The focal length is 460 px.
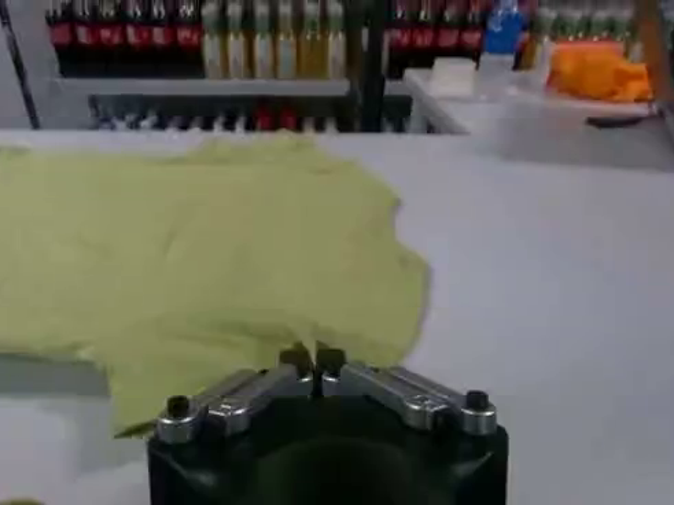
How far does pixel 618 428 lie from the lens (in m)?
0.270

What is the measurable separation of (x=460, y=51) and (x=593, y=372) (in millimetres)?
1298

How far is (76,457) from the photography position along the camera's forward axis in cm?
22.6

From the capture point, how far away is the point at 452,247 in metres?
0.440

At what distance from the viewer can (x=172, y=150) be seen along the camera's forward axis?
2.072 ft

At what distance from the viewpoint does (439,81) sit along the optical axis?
1.104 metres

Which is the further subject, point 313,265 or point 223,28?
point 223,28

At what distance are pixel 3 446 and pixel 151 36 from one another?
51.51 inches

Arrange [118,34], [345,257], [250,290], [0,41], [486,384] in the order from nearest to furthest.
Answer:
[486,384] < [250,290] < [345,257] < [118,34] < [0,41]

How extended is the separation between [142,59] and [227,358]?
1.309 m

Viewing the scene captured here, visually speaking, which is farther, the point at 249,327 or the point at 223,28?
the point at 223,28

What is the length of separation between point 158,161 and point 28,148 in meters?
0.212

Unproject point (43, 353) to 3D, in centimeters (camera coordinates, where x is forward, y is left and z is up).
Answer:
(27.7, 19.0, -6.5)

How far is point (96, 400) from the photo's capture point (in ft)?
0.848

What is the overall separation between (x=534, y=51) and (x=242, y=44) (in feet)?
2.859

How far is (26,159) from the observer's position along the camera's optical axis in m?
0.553

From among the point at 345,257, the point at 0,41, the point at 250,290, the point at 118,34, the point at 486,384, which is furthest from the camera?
the point at 0,41

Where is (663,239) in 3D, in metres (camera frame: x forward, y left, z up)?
(0.478, -0.325, 0.013)

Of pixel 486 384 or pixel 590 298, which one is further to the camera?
pixel 590 298

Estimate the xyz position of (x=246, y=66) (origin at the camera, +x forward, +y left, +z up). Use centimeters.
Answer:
(134.0, 27.2, 55.2)

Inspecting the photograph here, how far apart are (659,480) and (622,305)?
0.165 metres

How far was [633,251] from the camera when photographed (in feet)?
1.482

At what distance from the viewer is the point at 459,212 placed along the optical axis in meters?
0.507
